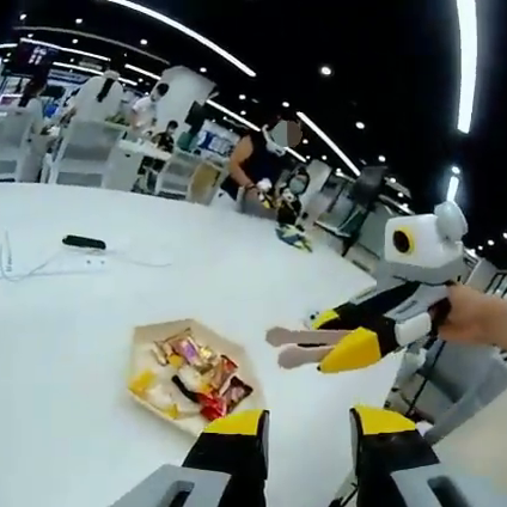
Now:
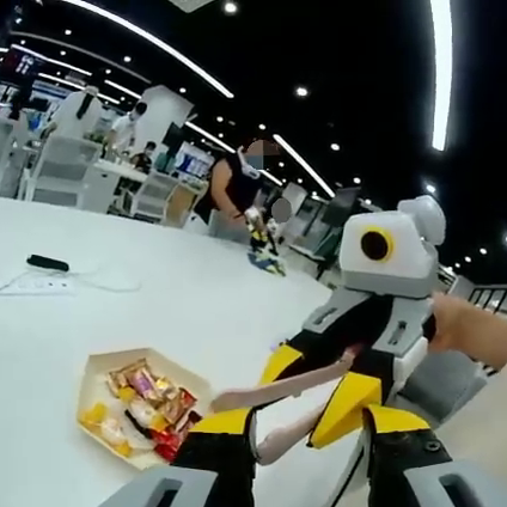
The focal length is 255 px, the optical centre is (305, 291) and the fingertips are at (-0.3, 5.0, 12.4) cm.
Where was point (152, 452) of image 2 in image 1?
[198, 415]
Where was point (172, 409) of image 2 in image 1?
[216, 375]
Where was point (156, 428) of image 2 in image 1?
[202, 392]
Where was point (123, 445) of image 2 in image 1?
[172, 409]
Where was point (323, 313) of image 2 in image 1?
[365, 292]
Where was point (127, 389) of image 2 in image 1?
[174, 356]
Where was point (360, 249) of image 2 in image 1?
[392, 244]
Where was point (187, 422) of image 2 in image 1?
[229, 387]
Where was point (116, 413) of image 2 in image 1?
[163, 379]
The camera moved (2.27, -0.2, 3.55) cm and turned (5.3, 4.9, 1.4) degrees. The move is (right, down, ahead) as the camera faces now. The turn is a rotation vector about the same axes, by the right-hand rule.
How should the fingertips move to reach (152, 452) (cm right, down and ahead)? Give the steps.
Match in image 1: (198, 415)
Lens distortion: too large to triangulate
Depth ≈ 21.4 cm
Right of the camera ≈ -18.1 cm
Down from the camera ≈ 19.1 cm
Offset = (right, down, depth) − fingertips = (-18.1, 19.1, 21.4) − (-0.3, 5.0, 12.4) = (-17.8, 14.1, 9.0) cm
Is that point where the fingertips would close? no
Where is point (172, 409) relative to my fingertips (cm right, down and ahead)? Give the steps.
Match in image 1: (216, 375)
Lens distortion: too large to triangulate
Depth ≈ 28.4 cm
Right of the camera ≈ -18.0 cm
Down from the camera ≈ 16.1 cm
Offset = (right, down, depth) − fingertips = (-18.0, 16.1, 28.4) − (-0.3, 5.0, 12.4) = (-17.7, 11.1, 16.0) cm
Is that point where the fingertips would close? no
